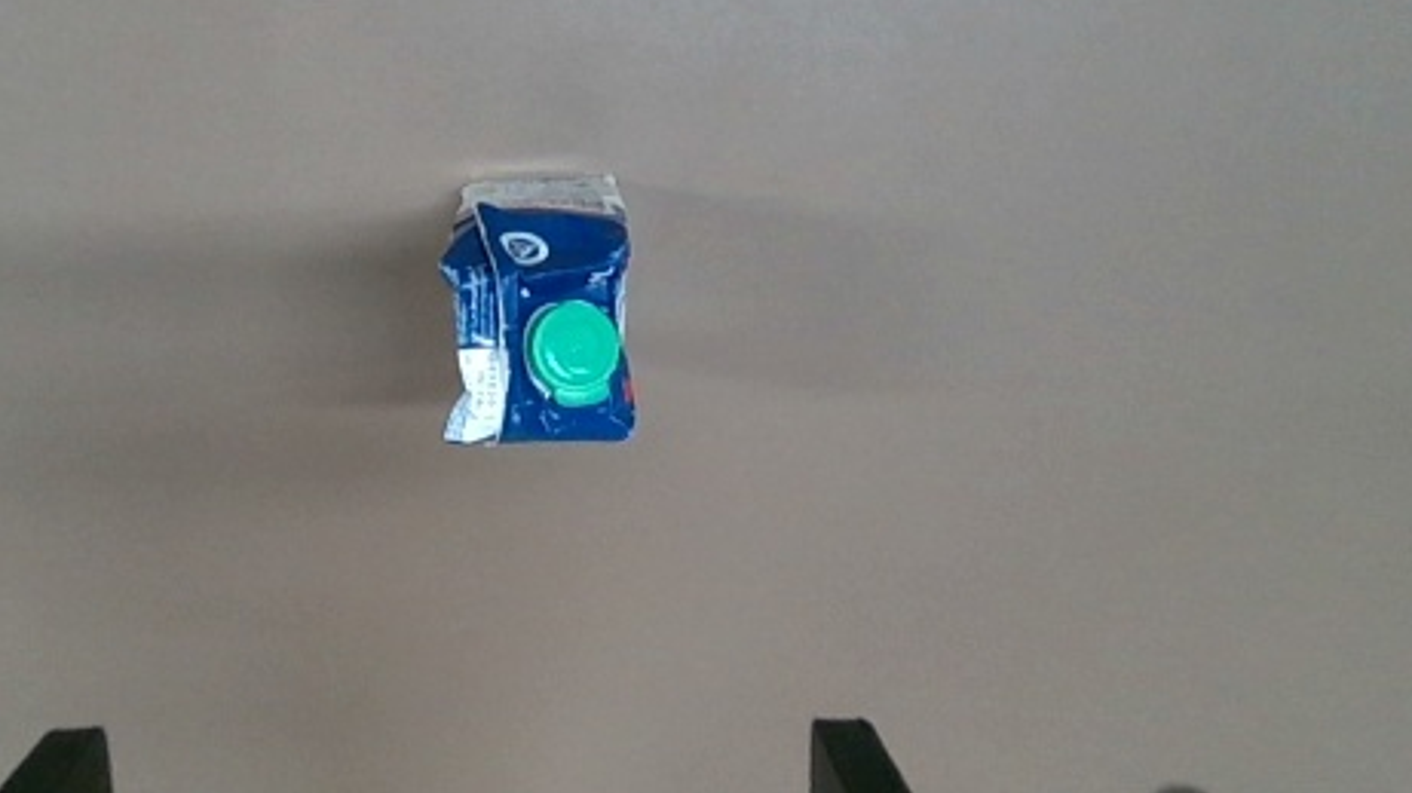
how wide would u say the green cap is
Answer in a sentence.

In reality, the green cap is 1.2 inches wide.

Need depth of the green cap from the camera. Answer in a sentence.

From the lens, the green cap is about 15.6 inches away.

